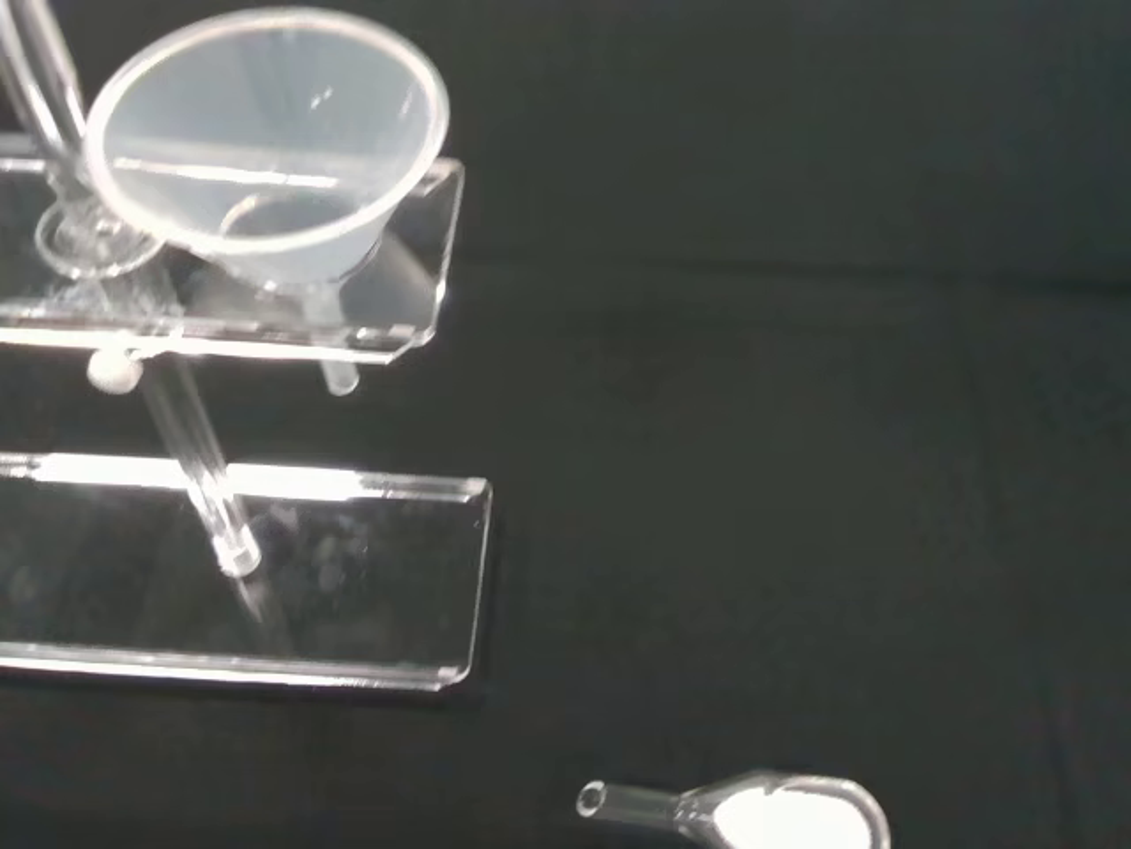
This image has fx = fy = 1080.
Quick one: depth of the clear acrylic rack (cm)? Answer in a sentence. The camera is 45 cm from the clear acrylic rack.
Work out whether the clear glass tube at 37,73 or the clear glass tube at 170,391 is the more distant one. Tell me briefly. Probably the clear glass tube at 170,391.
